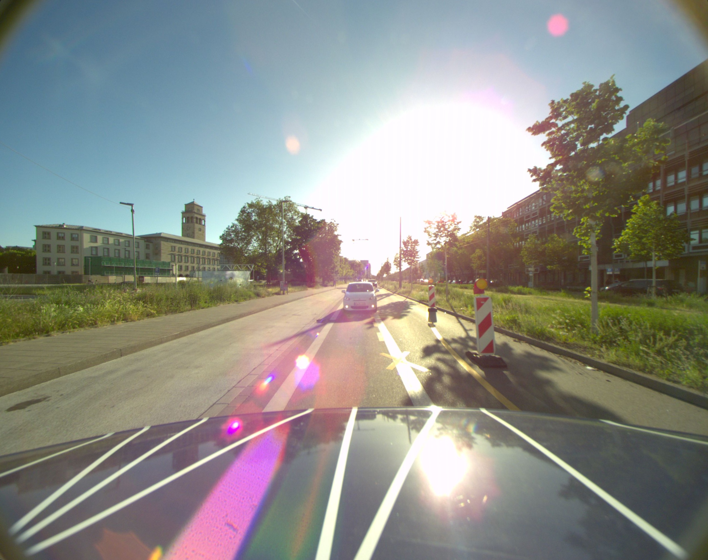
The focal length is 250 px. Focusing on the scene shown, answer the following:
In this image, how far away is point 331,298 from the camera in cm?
2208

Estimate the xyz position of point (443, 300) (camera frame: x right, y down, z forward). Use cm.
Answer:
(584, 114, 1653)

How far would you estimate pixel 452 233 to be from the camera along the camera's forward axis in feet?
47.3

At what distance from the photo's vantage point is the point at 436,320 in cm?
1007

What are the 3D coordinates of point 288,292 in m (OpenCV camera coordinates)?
(-6.29, 0.92, 23.31)

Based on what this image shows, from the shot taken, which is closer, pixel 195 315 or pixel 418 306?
pixel 195 315

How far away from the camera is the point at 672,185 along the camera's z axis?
31682 millimetres

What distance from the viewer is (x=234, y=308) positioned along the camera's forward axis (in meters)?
12.9

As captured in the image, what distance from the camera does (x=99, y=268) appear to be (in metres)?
73.0

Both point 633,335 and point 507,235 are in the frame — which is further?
point 507,235

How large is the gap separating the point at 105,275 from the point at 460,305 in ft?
318

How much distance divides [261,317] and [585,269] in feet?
179

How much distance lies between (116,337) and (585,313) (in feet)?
41.5

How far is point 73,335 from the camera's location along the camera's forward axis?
631cm

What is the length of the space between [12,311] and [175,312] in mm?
4444

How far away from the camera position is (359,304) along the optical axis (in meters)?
12.4

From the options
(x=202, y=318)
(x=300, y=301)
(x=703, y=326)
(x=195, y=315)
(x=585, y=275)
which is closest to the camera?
(x=703, y=326)

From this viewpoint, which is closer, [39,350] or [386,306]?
[39,350]

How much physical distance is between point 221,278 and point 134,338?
734 inches

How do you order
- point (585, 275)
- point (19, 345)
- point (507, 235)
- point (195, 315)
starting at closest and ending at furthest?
point (19, 345), point (195, 315), point (585, 275), point (507, 235)

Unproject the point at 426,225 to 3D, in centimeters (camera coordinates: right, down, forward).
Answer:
(442, -354, 1547)

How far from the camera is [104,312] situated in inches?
297

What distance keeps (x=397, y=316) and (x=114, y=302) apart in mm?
10432
